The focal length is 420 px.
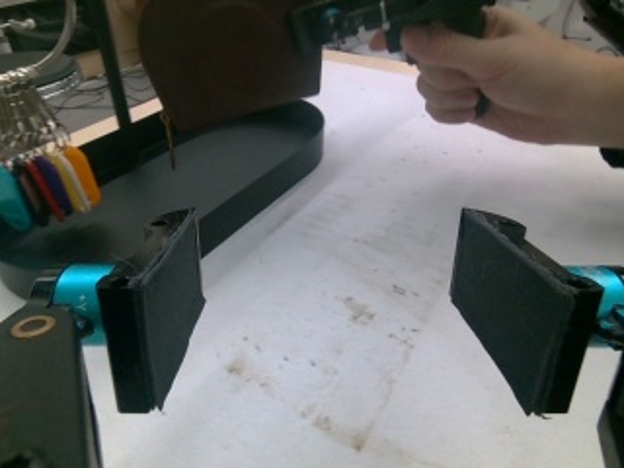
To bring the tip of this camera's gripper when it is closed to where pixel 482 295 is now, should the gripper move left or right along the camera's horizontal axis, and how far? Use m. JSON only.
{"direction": "right", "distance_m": 0.035}

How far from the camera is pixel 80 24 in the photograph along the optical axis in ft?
8.203

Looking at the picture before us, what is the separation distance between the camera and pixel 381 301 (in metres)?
0.251

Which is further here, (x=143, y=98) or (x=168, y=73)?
(x=143, y=98)

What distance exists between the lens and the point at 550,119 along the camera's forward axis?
0.300 m

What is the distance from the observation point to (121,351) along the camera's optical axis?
74 millimetres

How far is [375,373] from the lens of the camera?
0.697ft

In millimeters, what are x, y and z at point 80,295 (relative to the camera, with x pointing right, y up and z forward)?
(-45, -12, 79)

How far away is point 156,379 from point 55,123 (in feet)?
0.802

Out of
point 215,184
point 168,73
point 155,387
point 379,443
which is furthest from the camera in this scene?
point 215,184

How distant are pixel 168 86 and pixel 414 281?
0.188 metres

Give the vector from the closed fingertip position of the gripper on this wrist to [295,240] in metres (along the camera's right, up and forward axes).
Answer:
(-0.016, 0.003, 0.180)

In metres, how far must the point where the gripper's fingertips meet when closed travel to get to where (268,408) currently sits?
0.114

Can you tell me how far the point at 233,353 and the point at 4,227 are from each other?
7.59 inches

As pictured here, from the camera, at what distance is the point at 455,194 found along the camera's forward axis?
0.342m

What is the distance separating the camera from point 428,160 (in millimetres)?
386

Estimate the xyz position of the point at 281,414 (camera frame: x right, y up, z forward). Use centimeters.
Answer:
(-1.4, -8.3, 19.5)

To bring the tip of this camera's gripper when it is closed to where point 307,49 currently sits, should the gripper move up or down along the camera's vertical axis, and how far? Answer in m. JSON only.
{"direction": "up", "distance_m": 0.120}

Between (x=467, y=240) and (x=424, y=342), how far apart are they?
0.433 feet

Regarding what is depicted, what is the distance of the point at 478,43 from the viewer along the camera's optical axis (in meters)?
0.264

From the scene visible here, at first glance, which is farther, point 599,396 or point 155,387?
point 599,396

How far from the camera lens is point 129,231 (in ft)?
0.976

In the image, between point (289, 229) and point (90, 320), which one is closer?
point (90, 320)

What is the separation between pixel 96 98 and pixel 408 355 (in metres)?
2.457

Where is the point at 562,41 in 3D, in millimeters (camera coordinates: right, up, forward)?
(162, 124, 280)

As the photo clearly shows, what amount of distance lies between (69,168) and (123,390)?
0.783 ft

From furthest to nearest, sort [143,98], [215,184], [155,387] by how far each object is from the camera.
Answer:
[143,98] → [215,184] → [155,387]
